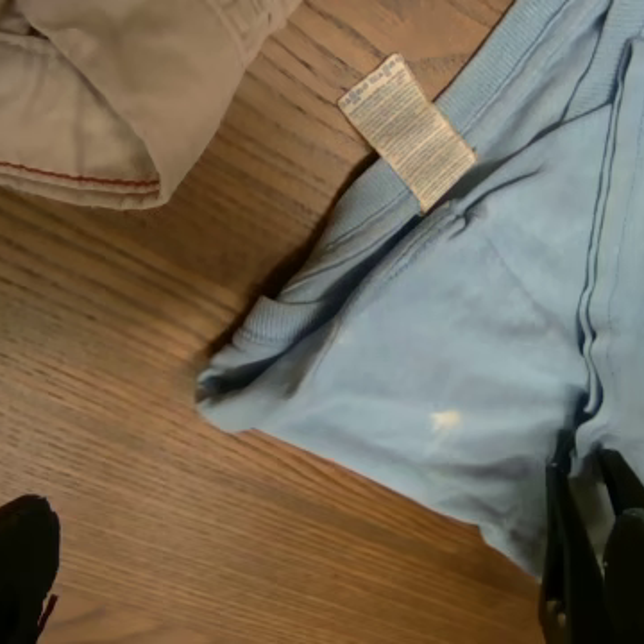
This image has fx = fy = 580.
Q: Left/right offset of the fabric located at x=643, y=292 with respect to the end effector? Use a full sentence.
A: The side-to-side move that centers the gripper on the fabric located at x=643, y=292 is 13.0 centimetres to the right.
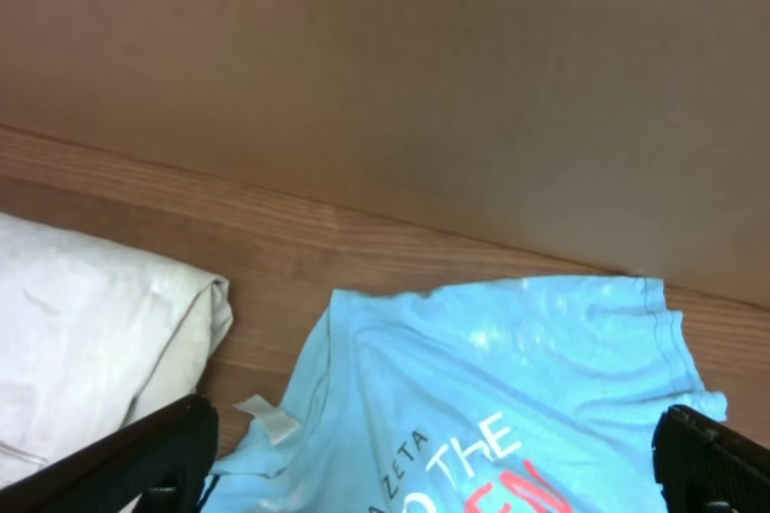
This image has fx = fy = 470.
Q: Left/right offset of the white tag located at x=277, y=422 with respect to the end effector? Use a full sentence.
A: The side-to-side move that centers the gripper on the white tag located at x=277, y=422 is 13.1 centimetres to the left.
